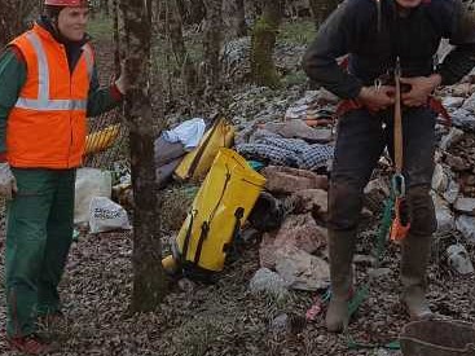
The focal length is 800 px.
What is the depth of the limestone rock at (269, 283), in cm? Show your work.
Opposite edges: (248, 284), (288, 284)
Real size: about 22.5 cm
Size in pixels = 288 - 248 = 40 px
Depth = focal length * real size / size in pixels = 800 * 22.5 / 40 = 450.0 cm
